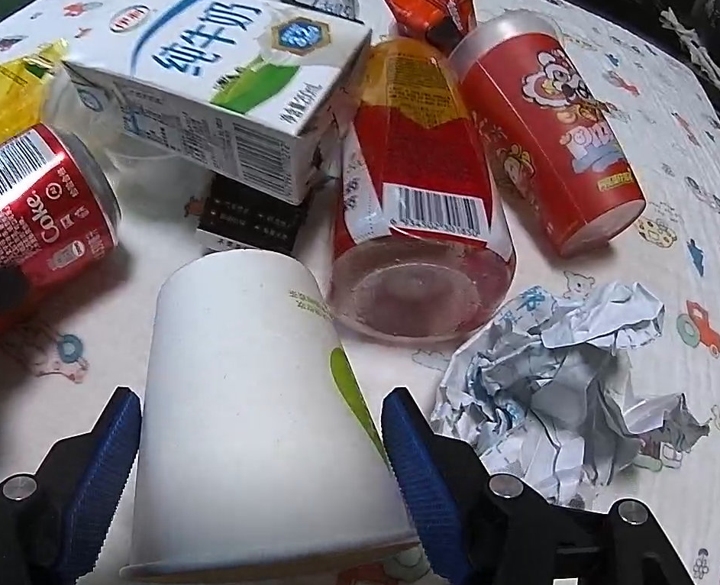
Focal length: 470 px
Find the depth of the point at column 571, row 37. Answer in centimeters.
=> 43.4 centimetres.
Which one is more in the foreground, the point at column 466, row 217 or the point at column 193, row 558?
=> The point at column 193, row 558.
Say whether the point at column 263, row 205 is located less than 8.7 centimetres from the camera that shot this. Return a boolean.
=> False
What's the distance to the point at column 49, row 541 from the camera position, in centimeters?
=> 5.4 centimetres.
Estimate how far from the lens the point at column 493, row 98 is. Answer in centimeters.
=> 22.4 centimetres.
